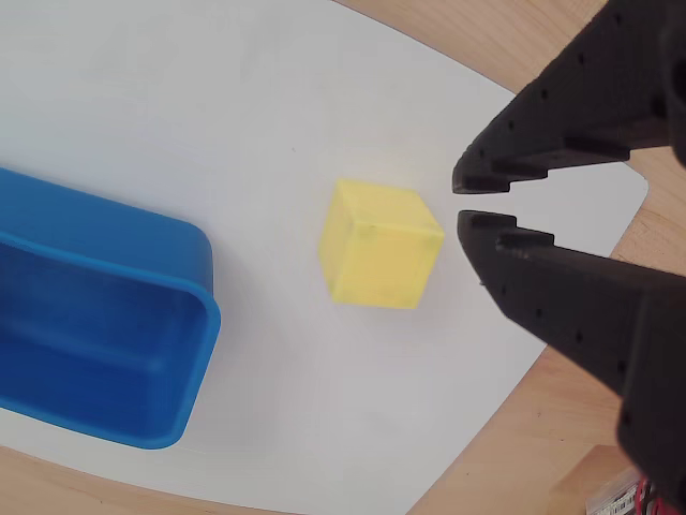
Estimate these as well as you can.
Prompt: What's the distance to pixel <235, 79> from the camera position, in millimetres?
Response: 215 millimetres

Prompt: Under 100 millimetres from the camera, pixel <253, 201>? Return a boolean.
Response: false

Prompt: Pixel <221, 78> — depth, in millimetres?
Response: 215 millimetres

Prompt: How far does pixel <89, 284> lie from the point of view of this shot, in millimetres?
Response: 252 millimetres

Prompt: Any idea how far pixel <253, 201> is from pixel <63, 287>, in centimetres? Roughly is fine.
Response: 14 centimetres

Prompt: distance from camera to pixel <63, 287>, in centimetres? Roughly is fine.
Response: 25 centimetres

